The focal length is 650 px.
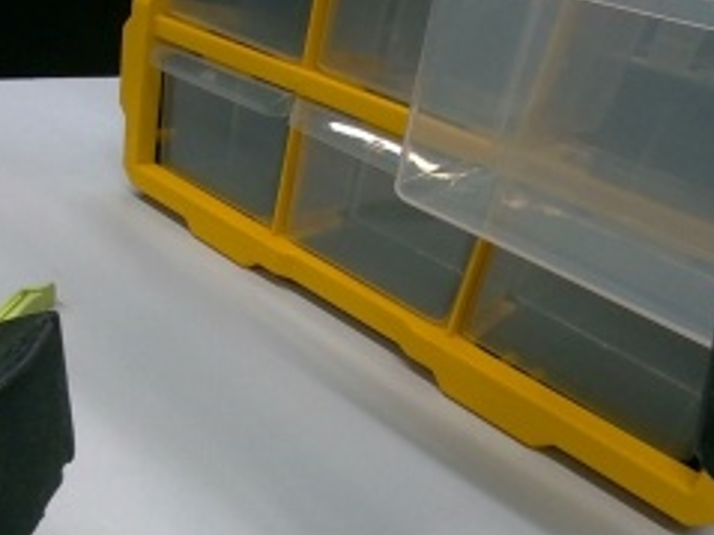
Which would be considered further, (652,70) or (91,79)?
(91,79)

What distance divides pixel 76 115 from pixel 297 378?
0.39 meters

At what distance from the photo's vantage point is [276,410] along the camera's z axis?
0.28 metres

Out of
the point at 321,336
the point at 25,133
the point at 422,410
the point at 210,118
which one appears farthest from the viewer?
the point at 25,133

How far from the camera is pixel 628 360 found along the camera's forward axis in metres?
0.27

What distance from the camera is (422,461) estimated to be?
0.28 meters

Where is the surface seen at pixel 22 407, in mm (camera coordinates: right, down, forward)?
(-39, 16, 73)

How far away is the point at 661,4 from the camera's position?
0.21 m

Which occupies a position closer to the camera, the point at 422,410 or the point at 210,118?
the point at 422,410

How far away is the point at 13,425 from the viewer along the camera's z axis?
0.07 meters

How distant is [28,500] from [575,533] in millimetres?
237

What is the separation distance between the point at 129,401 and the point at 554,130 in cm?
19.8

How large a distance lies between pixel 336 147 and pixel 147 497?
187mm

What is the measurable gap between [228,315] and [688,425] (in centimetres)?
22.0

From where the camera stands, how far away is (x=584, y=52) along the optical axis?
0.23 metres

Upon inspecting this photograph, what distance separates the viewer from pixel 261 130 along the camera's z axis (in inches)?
14.65

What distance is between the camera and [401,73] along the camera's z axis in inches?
12.20

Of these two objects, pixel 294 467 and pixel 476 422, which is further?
pixel 476 422

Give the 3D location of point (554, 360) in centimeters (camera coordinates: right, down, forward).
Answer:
(8.8, 4.2, 29.4)

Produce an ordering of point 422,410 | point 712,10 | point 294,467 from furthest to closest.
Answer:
point 422,410, point 294,467, point 712,10

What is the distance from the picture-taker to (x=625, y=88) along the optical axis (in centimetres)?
22.2

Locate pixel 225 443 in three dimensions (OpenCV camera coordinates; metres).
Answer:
(-0.053, 0.071, 0.258)

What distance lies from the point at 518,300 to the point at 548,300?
0.047 feet
